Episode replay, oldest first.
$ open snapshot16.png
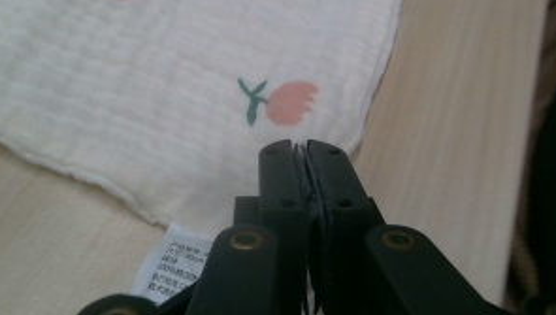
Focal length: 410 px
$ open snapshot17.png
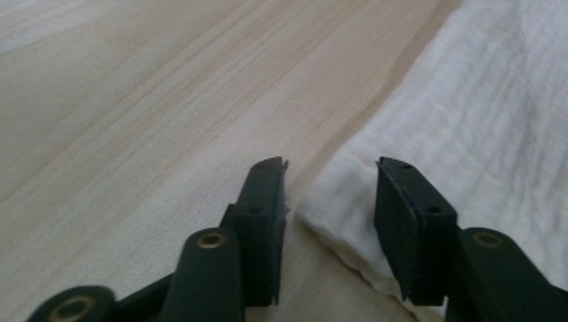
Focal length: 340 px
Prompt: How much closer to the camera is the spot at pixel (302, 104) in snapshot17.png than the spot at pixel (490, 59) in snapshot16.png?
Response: 27 mm.

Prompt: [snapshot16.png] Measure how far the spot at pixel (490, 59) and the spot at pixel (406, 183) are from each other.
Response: 70 mm.

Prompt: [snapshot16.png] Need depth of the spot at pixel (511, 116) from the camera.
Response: 153 mm.

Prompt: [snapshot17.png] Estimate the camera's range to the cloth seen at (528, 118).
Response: 143 mm.

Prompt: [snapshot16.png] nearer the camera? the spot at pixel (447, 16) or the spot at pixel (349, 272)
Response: The spot at pixel (349, 272).

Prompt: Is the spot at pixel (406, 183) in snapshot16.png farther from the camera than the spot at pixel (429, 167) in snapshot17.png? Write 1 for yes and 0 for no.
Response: 1

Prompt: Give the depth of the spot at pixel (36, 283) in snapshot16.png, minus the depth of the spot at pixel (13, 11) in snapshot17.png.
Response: -30 mm.

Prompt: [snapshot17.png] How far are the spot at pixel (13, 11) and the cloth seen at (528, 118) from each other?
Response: 212 mm.

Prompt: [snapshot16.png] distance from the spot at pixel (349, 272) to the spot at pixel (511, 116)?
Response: 111 mm.

